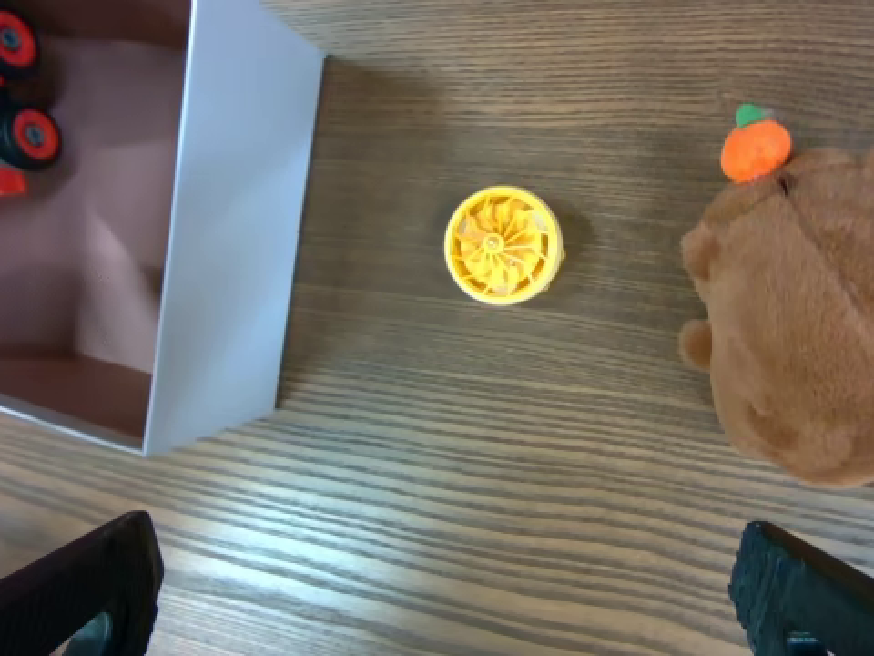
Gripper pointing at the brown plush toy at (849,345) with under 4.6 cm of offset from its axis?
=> no
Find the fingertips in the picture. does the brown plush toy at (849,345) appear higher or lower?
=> higher
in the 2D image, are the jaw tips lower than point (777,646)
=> no
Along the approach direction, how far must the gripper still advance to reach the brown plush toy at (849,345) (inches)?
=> 2.9 in
